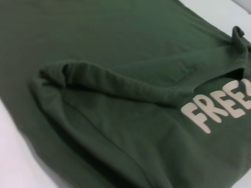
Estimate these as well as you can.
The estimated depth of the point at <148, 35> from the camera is 18 inches.
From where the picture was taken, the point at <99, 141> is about 9 inches away.
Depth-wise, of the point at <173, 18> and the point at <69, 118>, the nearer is the point at <69, 118>.
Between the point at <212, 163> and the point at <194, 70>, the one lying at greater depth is the point at <194, 70>.
